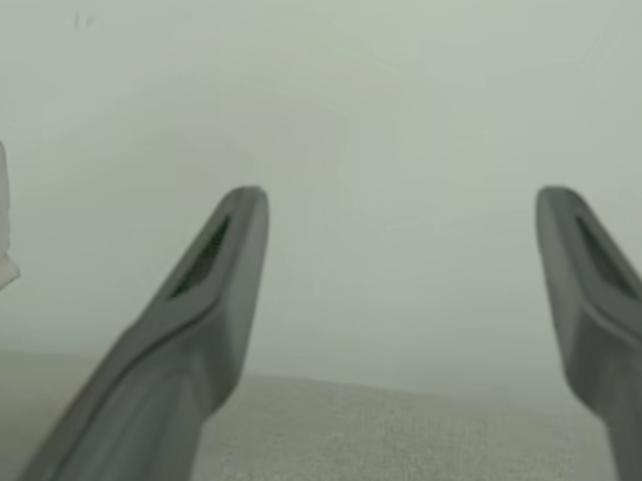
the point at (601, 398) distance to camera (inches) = 3.2
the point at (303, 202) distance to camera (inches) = 25.2
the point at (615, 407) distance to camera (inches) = 3.0
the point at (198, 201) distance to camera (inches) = 26.2
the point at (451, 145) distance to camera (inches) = 23.1
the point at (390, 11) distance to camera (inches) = 22.2
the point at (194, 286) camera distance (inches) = 3.7
